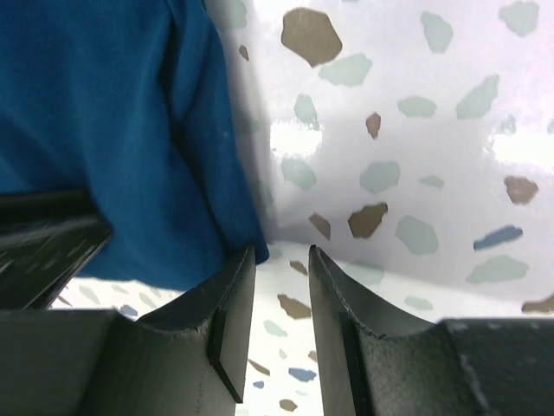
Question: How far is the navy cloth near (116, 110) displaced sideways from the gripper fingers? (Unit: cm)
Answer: left: 6.0cm

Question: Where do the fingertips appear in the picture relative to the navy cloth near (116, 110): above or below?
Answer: below

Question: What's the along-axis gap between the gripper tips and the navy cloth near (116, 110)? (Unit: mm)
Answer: 26mm

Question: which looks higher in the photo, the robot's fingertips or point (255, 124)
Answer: point (255, 124)

